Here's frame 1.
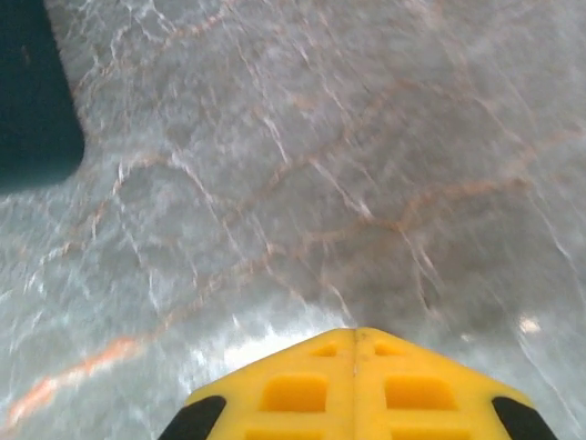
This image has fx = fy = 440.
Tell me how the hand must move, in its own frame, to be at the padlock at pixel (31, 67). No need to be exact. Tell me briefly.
8cm left, 5cm up and 3cm forward, relative to the hand.

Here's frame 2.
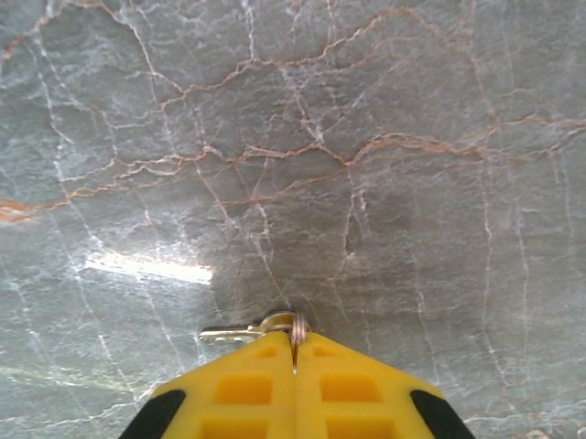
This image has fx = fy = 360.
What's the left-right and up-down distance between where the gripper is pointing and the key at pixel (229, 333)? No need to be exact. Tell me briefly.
2cm left and 0cm up, roughly.

